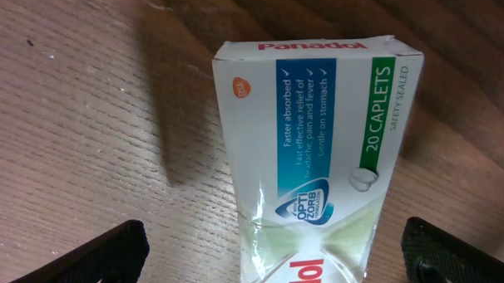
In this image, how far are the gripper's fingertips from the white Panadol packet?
2.1 inches

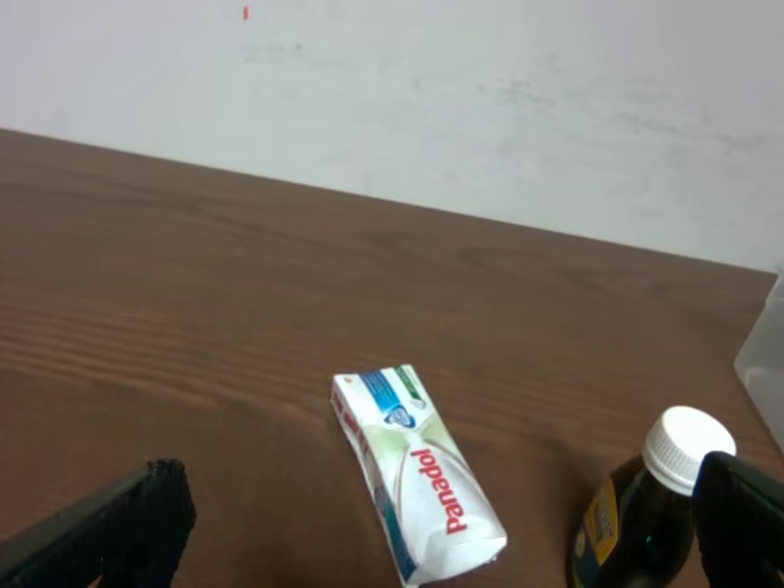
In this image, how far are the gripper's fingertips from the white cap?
6.0 inches

